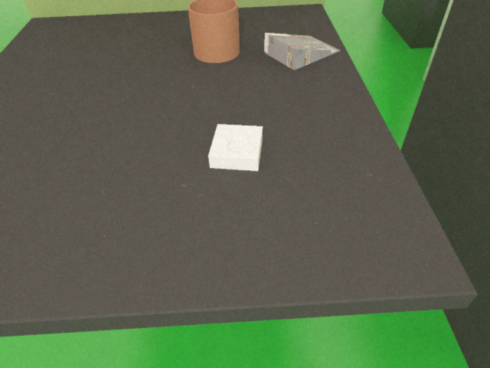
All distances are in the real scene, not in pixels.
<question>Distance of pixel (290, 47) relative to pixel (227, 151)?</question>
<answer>approx. 0.26 m</answer>
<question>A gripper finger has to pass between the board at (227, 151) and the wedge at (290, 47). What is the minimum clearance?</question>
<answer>approx. 0.19 m</answer>
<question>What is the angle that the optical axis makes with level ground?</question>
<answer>approx. 45°</answer>
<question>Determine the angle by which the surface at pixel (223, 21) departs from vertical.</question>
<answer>approx. 0°</answer>
